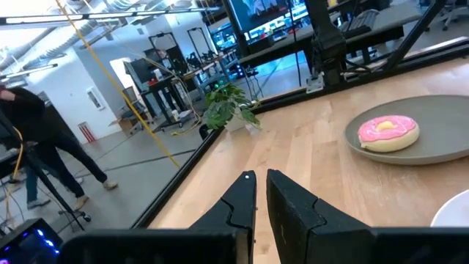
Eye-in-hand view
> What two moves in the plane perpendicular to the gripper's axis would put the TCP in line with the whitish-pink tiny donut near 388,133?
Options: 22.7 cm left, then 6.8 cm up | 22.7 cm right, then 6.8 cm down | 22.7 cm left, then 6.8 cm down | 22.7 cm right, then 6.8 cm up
22.7 cm right, then 6.8 cm down
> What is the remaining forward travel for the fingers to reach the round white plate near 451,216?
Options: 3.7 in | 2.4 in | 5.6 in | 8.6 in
3.7 in
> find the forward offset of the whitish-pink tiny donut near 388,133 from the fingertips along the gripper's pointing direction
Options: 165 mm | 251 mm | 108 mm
251 mm
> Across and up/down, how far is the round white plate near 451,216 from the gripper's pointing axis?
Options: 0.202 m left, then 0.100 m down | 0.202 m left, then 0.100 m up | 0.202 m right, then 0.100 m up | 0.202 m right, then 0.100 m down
0.202 m right, then 0.100 m down
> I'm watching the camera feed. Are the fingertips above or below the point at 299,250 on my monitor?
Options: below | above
above
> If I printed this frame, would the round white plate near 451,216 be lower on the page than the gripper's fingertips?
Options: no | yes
yes
